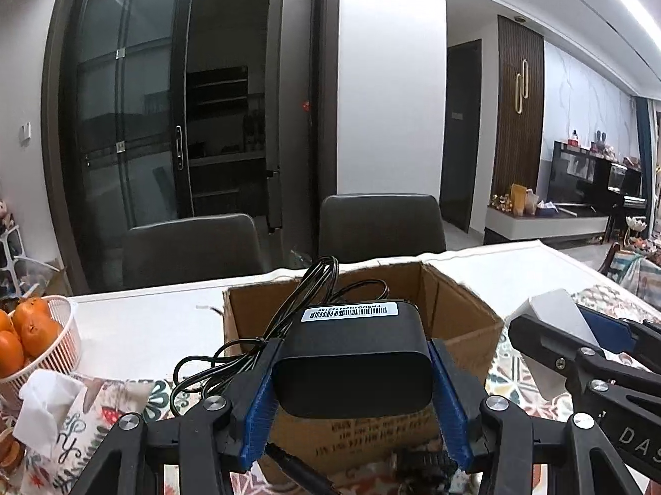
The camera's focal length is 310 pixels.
### If the camera stays put, does the cardboard box at 454,316 need to go right or left to end up horizontally centred?
left

### If the cardboard box at 454,316 is the reference, is the black power adapter closer to the camera or farther away?
closer

### Would the robot find the black power adapter too wide for its fingers, which open to 1 in? Answer yes or no.
yes

